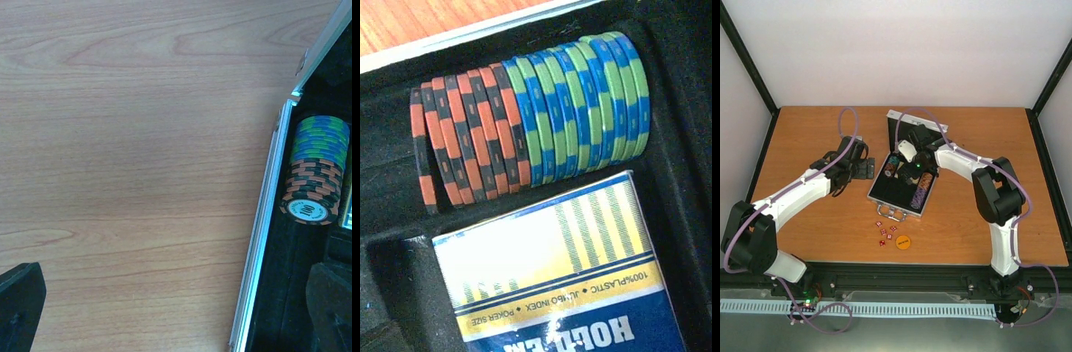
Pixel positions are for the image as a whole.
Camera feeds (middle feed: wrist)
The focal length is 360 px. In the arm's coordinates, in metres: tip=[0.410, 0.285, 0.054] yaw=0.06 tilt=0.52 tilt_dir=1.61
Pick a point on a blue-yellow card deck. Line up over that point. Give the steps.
Blue-yellow card deck: at (570, 325)
Where the gripper would land: (574, 336)
Offset right in the image ~ -0.002 m
Offset up in the image ~ 0.003 m
Image right, in the arm's axes = (cos(yaw), sin(yaw)) = (cos(0.06), sin(0.06)) = (0.998, 0.060)
Image up, in the arm's axes = (-sin(yaw), cos(yaw)) = (-0.060, 0.998)
Move = offset right * image right + offset up * image up = -0.002 * (0.998, 0.060) + 0.003 * (-0.060, 0.998) = (-0.002, 0.003) m
Target = tip + move = (0.410, 0.285) + (-0.002, 0.003) = (0.408, 0.288) m
Distance to move = sqrt((-0.002)**2 + 0.003**2) = 0.004 m
Lined up before the move (within 0.02 m)? 0.004 < 0.02, so yes
